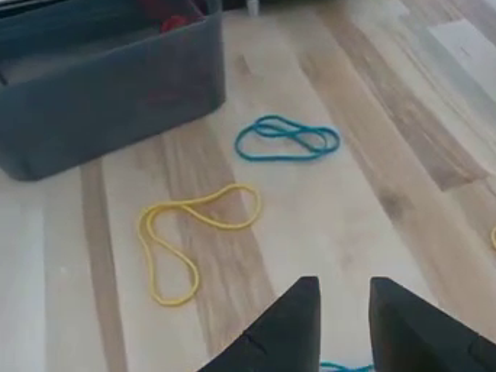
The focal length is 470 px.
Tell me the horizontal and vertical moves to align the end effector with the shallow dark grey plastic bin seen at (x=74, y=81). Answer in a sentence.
For the TCP to aim directly at the shallow dark grey plastic bin, the required in-plane correction is 15.6 centimetres left and 2.8 centimetres up.
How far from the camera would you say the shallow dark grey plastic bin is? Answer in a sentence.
The z-distance from the camera to the shallow dark grey plastic bin is 30.2 centimetres.
